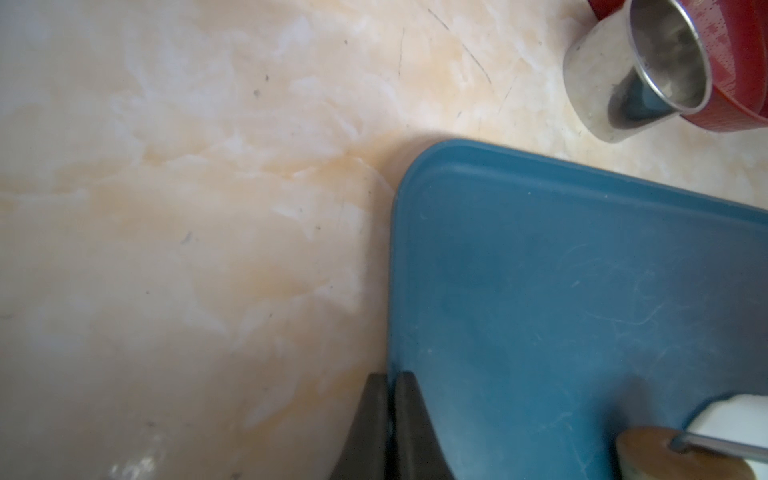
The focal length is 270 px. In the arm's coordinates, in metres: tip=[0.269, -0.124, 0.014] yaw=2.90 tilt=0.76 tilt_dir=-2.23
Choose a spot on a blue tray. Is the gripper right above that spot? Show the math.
Blue tray: pixel (580, 284)
Spot straight below the gripper: (388, 389)
Offset right in the image ≈ 0.102 m
Offset up in the image ≈ 0.036 m
Image right, in the arm's axes = (cos(yaw), sin(yaw)) = (cos(2.90), sin(2.90)) = (-0.971, 0.239)
Image up, in the arm's axes = (-sin(yaw), cos(yaw)) = (-0.239, -0.971)
Move = offset right * image right + offset up * image up = 0.102 * (-0.971, 0.239) + 0.036 * (-0.239, -0.971) = (-0.108, -0.011) m
Target = tip + move = (0.269, -0.124) + (-0.108, -0.011) = (0.161, -0.135) m
Length of the move = sqrt((-0.108)^2 + (-0.011)^2) = 0.109 m
Lined up (within 0.02 m)? 0.109 >= 0.02, so no
